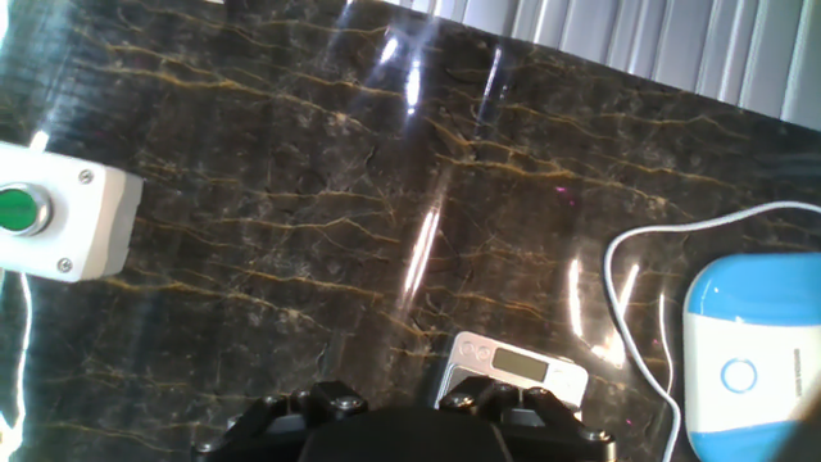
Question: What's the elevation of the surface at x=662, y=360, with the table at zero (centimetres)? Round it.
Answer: 0

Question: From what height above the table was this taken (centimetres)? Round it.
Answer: 42

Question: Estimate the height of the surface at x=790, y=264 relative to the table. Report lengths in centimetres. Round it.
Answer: 2

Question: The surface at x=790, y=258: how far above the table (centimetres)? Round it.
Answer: 2

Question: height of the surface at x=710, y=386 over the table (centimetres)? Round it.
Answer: 2

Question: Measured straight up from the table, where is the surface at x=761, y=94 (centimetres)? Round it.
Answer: 0

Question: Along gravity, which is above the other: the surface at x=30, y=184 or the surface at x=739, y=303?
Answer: surface at x=30, y=184

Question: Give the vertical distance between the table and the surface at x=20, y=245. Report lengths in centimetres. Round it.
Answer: 7

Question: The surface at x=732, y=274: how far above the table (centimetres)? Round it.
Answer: 2

